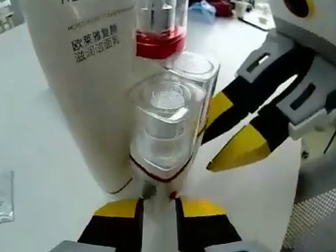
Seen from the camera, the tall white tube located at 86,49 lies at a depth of 60 mm.
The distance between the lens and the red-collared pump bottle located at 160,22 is 95 mm.
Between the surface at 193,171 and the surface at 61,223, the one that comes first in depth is the surface at 61,223.
